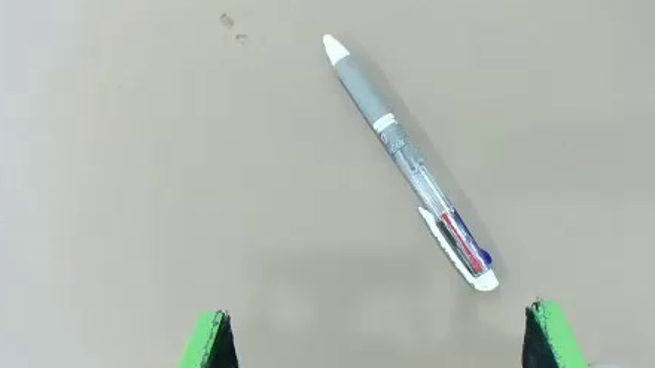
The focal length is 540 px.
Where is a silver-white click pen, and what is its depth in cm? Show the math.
Location: (410, 164)
Endpoints: (323, 37), (491, 289)
Size in the image = √((491 - 323)² + (289 - 37)²) = 303 px
Physical size ≈ 14.0 cm
Distance from the camera = focal length × physical size / size in the image = 540 × 14.0 / 303 = 25.0 cm
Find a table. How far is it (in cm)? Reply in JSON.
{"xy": [110, 182], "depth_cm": 26.7}
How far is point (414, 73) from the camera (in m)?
0.251
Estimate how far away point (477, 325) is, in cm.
23.4
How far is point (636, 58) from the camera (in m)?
0.237
